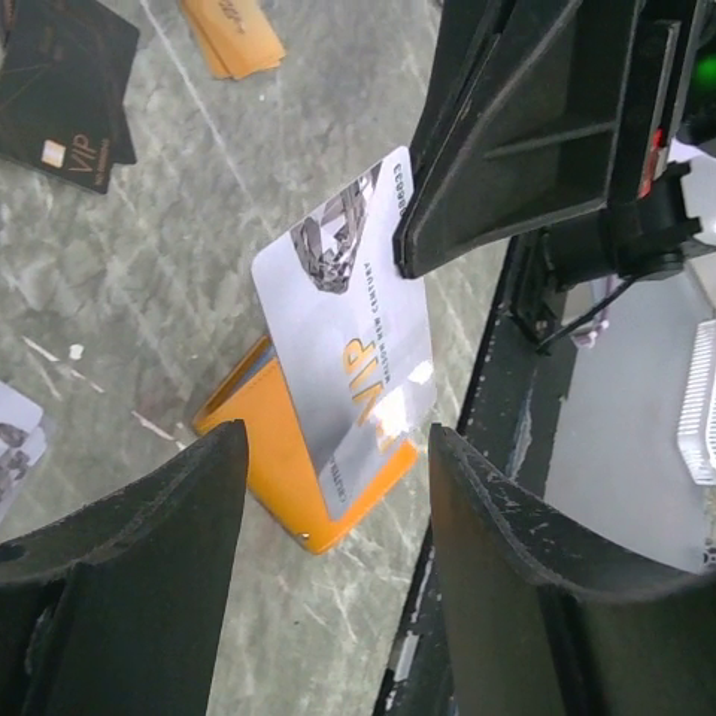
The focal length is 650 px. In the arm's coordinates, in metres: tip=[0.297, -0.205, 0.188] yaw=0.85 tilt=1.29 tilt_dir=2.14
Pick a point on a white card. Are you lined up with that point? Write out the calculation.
White card: pixel (343, 309)
Spot straight below the gripper: (322, 439)
Gap right in the image ≈ -0.007 m (as if seen from straight overhead; perspective puts the point's pixel right of the landing spot)
Gap up in the image ≈ 0.027 m
Image right, in the arm's axes = (cos(yaw), sin(yaw)) = (cos(0.85), sin(0.85)) = (0.660, 0.751)
Image up, in the arm's axes = (-sin(yaw), cos(yaw)) = (-0.751, 0.660)
Move = gap right * image right + gap up * image up = -0.007 * (0.660, 0.751) + 0.027 * (-0.751, 0.660) = (-0.025, 0.013) m
New position = tip + move = (0.297, -0.205) + (-0.025, 0.013) = (0.272, -0.192) m
Length of the move = sqrt((-0.025)^2 + 0.013^2) = 0.028 m
Lined up (within 0.02 m)? 0.028 >= 0.02, so no
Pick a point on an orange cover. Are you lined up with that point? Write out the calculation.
Orange cover: pixel (251, 396)
Spot straight below the gripper: (322, 439)
Gap right in the image ≈ 0.075 m (as if seen from straight overhead; perspective puts the point's pixel left of the landing spot)
Gap up in the image ≈ 0.049 m
Image right, in the arm's axes = (cos(yaw), sin(yaw)) = (cos(0.85), sin(0.85)) = (0.660, 0.751)
Image up, in the arm's axes = (-sin(yaw), cos(yaw)) = (-0.751, 0.660)
Move = gap right * image right + gap up * image up = 0.075 * (0.660, 0.751) + 0.049 * (-0.751, 0.660) = (0.013, 0.089) m
New position = tip + move = (0.297, -0.205) + (0.013, 0.089) = (0.310, -0.116) m
Length of the move = sqrt(0.013^2 + 0.089^2) = 0.090 m
Lined up (within 0.02 m)? 0.090 >= 0.02, so no
